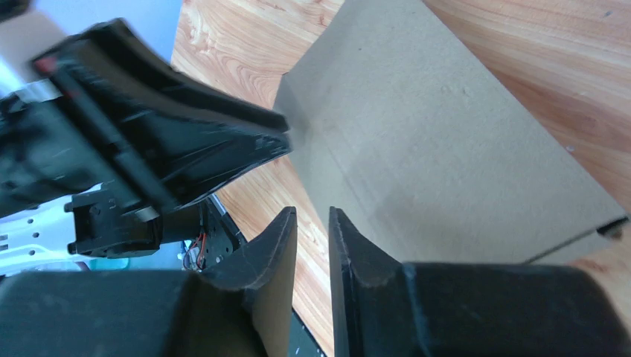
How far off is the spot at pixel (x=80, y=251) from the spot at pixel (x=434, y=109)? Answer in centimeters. 37.6 centimeters.
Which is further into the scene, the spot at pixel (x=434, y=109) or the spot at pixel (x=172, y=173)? The spot at pixel (x=172, y=173).
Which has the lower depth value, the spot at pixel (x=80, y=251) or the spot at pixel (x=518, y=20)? The spot at pixel (x=518, y=20).
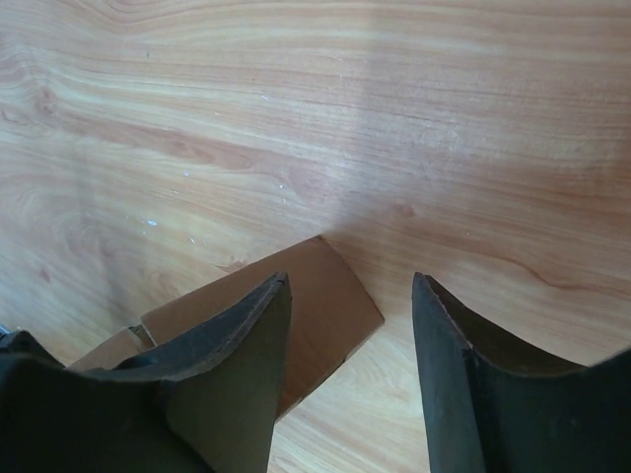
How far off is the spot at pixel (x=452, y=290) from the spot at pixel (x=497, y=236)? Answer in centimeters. 3.0 centimeters.
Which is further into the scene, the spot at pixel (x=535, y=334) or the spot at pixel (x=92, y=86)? The spot at pixel (x=92, y=86).
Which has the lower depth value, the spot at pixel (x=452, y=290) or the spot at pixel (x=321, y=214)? The spot at pixel (x=452, y=290).
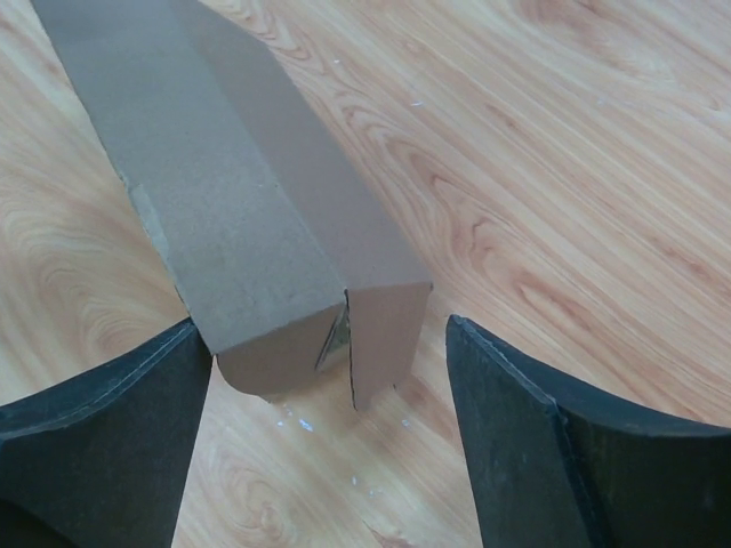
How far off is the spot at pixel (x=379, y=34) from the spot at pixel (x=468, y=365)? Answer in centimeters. 29.7 centimeters.
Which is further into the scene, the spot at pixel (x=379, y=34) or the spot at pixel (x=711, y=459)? The spot at pixel (x=379, y=34).
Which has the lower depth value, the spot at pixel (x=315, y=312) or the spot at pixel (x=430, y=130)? The spot at pixel (x=315, y=312).
